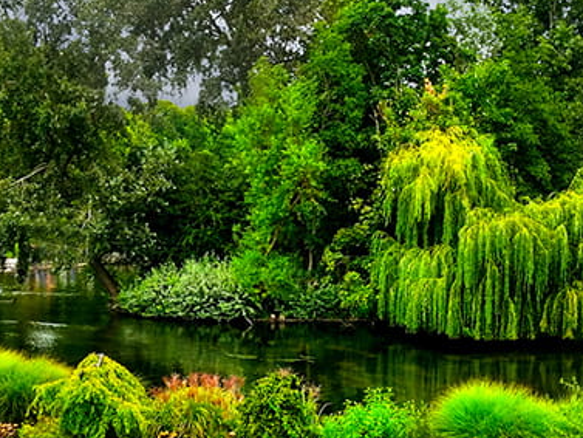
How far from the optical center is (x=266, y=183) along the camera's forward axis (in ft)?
88.1

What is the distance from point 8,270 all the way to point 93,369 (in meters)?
32.5

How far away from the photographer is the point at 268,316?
26461 millimetres

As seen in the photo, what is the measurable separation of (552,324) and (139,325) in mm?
13060

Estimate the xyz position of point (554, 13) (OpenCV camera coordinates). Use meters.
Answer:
(13.83, -10.81, 39.26)

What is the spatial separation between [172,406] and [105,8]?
22.2 meters

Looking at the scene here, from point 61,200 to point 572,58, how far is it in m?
25.5

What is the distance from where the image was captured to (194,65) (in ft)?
127

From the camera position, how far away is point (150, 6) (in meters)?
37.1

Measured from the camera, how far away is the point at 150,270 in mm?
29884

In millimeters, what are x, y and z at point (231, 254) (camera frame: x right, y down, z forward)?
(-2285, 1344, 28988)

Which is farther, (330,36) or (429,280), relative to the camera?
(330,36)

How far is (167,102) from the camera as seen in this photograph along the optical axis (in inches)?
2481

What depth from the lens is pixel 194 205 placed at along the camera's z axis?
3024cm

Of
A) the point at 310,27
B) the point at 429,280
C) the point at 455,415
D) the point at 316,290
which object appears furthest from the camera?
the point at 310,27

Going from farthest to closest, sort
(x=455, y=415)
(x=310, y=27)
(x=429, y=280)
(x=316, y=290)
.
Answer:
(x=310, y=27) → (x=316, y=290) → (x=429, y=280) → (x=455, y=415)

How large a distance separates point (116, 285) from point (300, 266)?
744cm

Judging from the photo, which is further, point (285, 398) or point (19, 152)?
point (19, 152)

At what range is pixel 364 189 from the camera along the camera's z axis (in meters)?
27.5

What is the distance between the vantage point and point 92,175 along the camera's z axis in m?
28.4

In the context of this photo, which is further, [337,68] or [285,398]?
[337,68]

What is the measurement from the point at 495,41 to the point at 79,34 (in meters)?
16.2

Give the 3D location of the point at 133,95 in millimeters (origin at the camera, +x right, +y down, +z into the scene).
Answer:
(-6288, -4942, 30296)
